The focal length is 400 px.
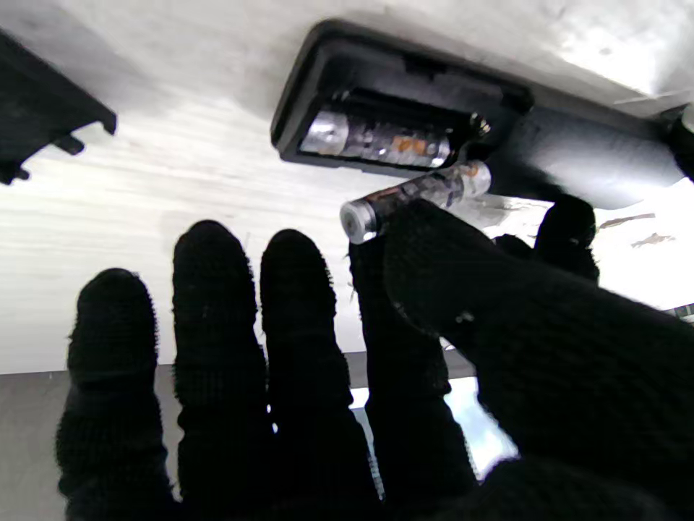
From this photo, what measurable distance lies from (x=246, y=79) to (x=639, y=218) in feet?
0.75

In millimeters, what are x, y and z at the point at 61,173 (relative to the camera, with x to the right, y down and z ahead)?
(-80, -24, 108)

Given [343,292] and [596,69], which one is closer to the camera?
[596,69]

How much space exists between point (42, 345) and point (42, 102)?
0.26m

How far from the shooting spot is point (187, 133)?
4.03 inches

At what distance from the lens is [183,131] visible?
4.00 inches

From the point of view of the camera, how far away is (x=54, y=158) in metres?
0.10

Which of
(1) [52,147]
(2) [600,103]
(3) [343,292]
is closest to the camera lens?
(1) [52,147]

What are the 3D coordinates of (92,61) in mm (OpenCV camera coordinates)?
(-52, -40, 78)

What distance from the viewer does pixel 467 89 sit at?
0.09 metres

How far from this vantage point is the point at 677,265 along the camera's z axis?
1.154 ft

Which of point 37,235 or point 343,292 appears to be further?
point 343,292

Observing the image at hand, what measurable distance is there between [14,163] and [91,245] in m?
0.06

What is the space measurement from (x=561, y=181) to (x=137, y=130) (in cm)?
13.0

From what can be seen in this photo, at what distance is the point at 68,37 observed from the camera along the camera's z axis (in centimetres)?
7.3

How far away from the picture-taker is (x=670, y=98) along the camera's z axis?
12.4 centimetres

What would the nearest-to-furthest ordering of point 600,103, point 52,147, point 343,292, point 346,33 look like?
point 346,33
point 52,147
point 600,103
point 343,292

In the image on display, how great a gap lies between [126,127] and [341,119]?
0.05 meters

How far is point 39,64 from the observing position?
0.07 m

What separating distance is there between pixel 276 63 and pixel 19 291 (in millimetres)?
176

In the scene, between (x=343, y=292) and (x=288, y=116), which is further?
(x=343, y=292)

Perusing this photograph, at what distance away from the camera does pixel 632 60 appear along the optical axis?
105mm

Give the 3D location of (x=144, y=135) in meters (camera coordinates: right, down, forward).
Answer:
(-0.052, -0.032, 0.100)
